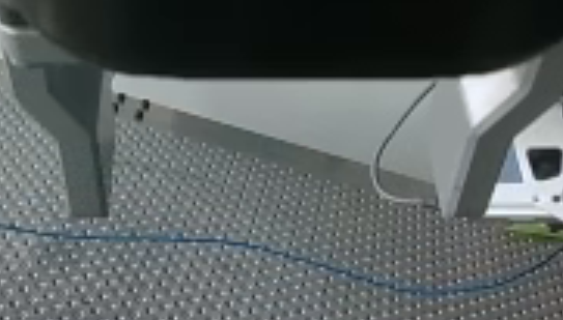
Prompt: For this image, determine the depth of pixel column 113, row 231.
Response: 83.7 cm

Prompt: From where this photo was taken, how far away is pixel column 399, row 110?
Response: 150.3 cm

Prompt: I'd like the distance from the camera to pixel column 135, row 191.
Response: 90.4 cm

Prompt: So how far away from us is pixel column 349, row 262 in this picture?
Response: 89.6 cm

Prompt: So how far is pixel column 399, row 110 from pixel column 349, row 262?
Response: 64.3 cm

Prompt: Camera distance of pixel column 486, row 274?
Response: 94.0 cm

